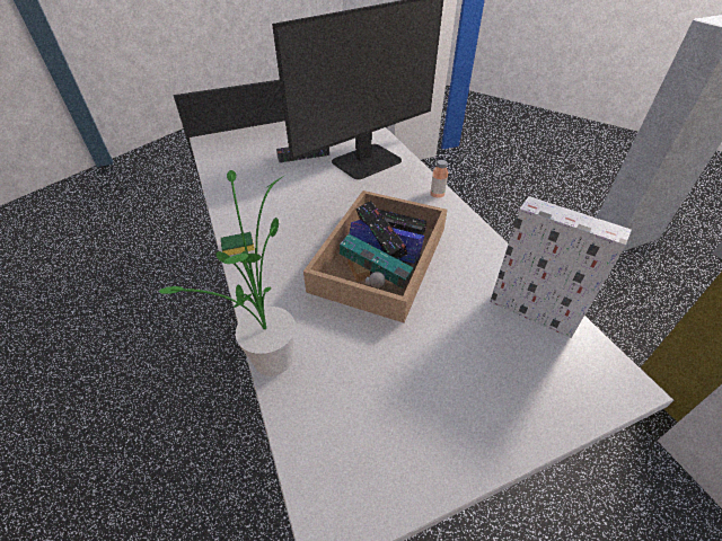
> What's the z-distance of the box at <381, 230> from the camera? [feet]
3.5 feet
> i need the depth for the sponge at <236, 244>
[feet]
3.7 feet
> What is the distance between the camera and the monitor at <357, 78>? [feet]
4.2 feet
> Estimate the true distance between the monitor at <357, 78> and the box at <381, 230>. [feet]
1.8 feet
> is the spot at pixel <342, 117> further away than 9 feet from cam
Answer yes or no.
No
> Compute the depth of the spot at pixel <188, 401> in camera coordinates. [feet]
5.7 feet
